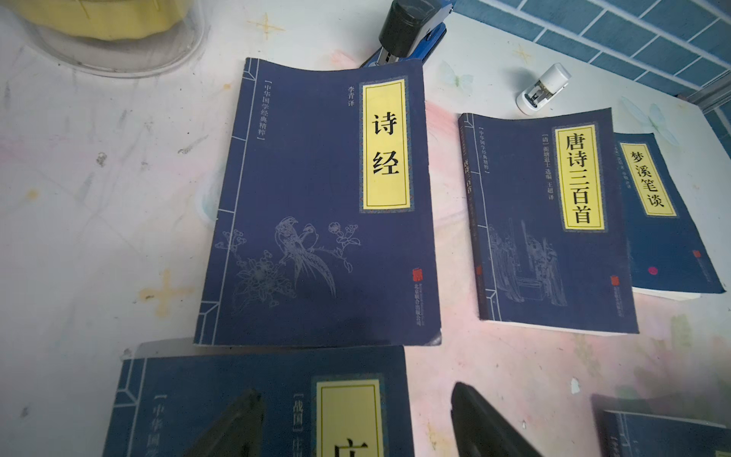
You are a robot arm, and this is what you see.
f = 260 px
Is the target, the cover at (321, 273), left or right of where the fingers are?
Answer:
Left
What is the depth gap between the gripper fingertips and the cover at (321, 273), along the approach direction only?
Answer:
64 millimeters
